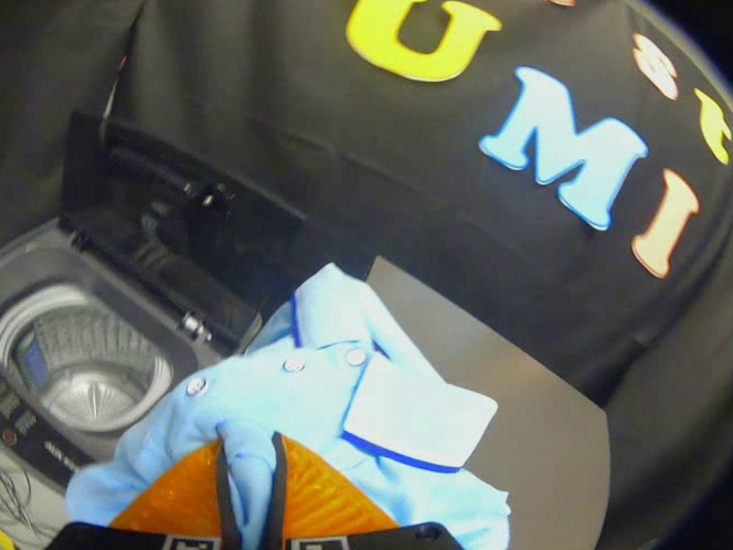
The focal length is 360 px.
depth of the spot at pixel x=36, y=303
=> About 29.5 cm
In this image, which is closer: the spot at pixel x=91, y=293 or the spot at pixel x=320, y=93?
=> The spot at pixel x=91, y=293
what depth is the spot at pixel x=139, y=93 at
=> About 63.4 cm
Can you measure the spot at pixel x=91, y=293 to the spot at pixel x=444, y=126?
=> About 70.3 cm
Range to the spot at pixel x=149, y=34?
=> About 52.6 cm
What's the range from the camera to the spot at pixel x=444, y=126?
=> About 65.5 cm
Need depth of the spot at pixel x=450, y=129 from the camera.
=> About 65.7 cm
